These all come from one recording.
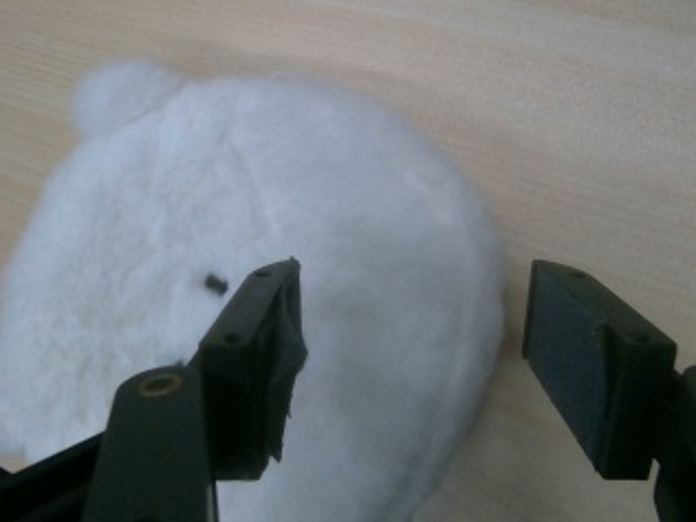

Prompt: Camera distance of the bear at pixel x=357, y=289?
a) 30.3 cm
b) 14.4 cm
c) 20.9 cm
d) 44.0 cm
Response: b) 14.4 cm

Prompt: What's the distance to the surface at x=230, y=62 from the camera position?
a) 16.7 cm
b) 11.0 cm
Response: a) 16.7 cm

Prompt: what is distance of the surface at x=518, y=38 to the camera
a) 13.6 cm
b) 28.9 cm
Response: a) 13.6 cm

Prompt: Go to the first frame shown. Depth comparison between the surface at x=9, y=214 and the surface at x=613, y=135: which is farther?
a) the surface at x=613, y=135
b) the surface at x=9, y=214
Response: b) the surface at x=9, y=214

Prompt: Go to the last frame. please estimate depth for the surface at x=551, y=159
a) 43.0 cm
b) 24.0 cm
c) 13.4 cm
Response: c) 13.4 cm

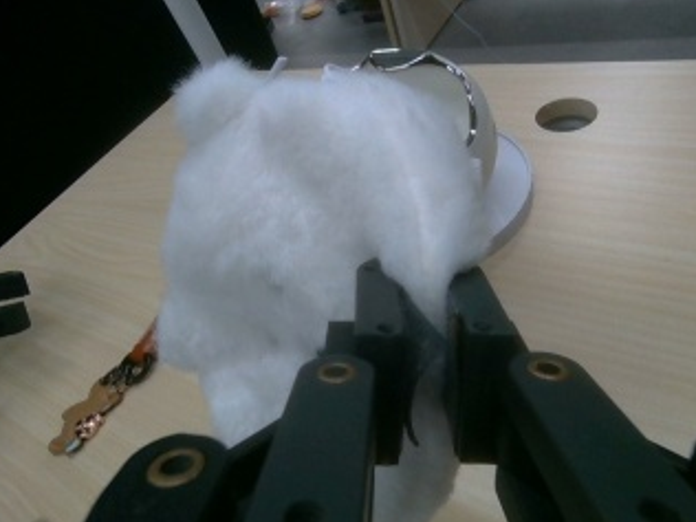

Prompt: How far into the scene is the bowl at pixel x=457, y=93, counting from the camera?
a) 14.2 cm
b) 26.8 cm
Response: b) 26.8 cm

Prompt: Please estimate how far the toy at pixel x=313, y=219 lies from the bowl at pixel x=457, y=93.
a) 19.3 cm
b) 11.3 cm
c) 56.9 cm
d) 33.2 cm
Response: a) 19.3 cm

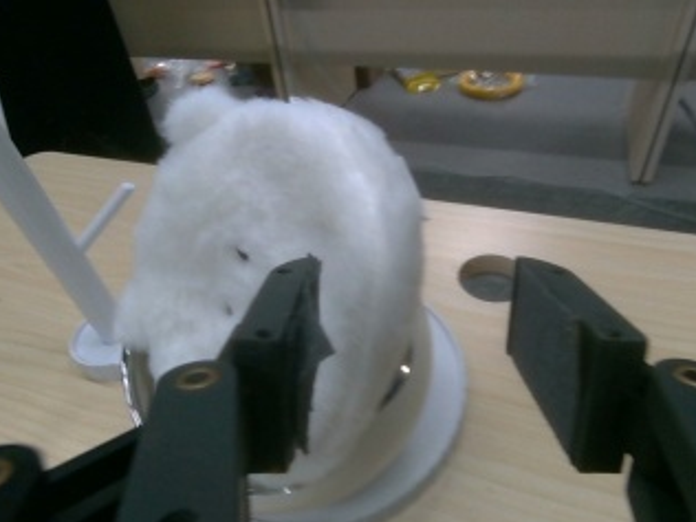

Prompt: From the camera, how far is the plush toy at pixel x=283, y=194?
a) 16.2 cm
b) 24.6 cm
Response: a) 16.2 cm

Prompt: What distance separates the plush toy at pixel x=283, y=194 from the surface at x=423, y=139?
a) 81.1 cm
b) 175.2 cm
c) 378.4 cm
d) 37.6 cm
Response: b) 175.2 cm

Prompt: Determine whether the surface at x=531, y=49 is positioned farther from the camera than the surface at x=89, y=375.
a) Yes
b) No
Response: a) Yes

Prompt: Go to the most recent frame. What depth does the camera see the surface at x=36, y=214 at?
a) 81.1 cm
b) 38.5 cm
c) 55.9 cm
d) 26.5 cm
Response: d) 26.5 cm

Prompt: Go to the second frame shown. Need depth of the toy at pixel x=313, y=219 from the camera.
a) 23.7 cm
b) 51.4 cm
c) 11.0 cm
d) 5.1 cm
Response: c) 11.0 cm

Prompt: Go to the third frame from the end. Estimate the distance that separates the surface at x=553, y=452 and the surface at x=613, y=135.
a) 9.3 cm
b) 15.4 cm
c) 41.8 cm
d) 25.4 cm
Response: a) 9.3 cm

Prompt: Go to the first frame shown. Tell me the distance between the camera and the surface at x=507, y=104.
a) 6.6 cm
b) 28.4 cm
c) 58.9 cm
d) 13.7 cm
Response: d) 13.7 cm

